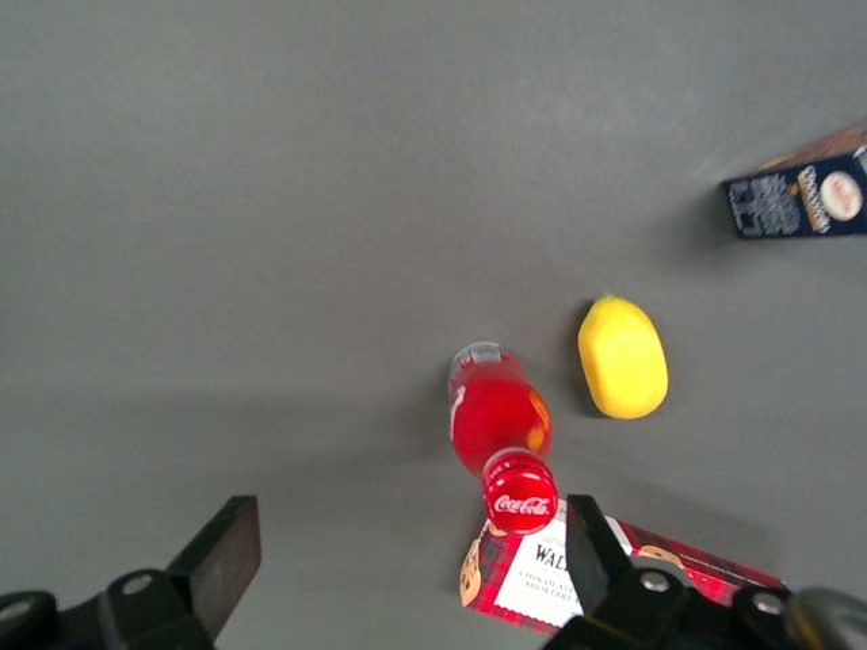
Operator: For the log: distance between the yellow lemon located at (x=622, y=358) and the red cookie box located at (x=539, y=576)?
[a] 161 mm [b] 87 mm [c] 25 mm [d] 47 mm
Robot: a
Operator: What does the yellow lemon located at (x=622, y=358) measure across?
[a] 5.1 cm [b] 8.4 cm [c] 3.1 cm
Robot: a
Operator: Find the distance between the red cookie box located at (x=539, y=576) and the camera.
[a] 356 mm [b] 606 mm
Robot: a
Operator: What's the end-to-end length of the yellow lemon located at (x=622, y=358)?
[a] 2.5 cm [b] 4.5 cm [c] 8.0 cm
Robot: c
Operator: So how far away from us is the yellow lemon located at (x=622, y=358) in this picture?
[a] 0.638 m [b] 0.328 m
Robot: b
